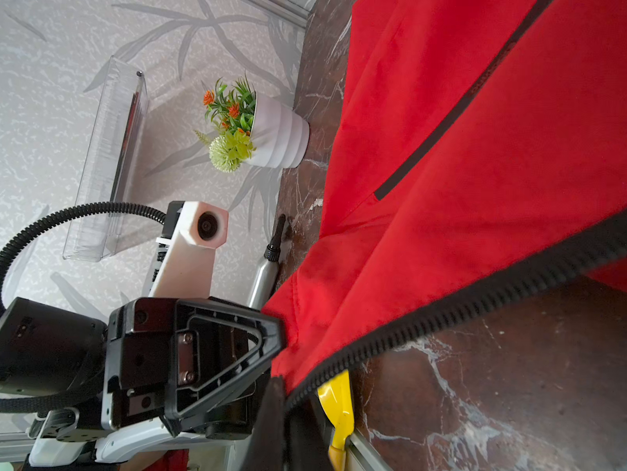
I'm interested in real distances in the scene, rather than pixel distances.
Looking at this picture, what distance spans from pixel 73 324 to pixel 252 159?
0.373 m

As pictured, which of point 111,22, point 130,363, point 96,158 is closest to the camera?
point 130,363

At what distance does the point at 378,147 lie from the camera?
9.63 inches

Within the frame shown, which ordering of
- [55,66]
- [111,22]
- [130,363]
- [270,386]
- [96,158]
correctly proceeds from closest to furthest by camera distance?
[270,386]
[130,363]
[96,158]
[55,66]
[111,22]

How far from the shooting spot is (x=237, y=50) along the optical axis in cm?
65.4

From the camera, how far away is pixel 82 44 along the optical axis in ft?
1.665

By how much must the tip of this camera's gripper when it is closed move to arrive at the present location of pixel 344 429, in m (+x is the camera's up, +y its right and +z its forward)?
(-0.136, 0.042, 0.183)

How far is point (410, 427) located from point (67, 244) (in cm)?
55.6

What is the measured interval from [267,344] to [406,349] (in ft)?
0.489

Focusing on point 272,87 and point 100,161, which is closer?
point 100,161

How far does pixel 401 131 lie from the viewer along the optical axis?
0.235 meters

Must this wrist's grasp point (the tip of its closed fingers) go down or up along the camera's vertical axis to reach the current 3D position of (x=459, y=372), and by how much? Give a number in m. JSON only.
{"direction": "down", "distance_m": 0.039}

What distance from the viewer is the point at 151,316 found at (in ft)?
0.505

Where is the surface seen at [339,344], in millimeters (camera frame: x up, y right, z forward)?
(-32, 8, 84)

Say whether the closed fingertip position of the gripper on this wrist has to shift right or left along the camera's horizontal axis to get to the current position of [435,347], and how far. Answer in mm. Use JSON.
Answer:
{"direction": "right", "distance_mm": 105}

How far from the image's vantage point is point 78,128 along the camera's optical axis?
1.667 feet

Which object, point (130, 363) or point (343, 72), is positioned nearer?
point (130, 363)

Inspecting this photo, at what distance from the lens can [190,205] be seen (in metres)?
0.191

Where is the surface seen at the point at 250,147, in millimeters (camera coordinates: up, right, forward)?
(142, -111, 450)

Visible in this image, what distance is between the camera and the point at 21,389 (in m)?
0.149

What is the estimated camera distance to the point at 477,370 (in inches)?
7.43

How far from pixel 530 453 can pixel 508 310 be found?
2.79 inches

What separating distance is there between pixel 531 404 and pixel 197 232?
22.9 centimetres

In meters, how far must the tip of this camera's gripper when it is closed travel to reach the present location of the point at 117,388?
0.115

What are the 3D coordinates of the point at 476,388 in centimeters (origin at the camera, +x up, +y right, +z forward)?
(-9.5, 10.6, 18.8)

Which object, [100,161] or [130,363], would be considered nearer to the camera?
[130,363]

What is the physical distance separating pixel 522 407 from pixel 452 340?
0.162ft
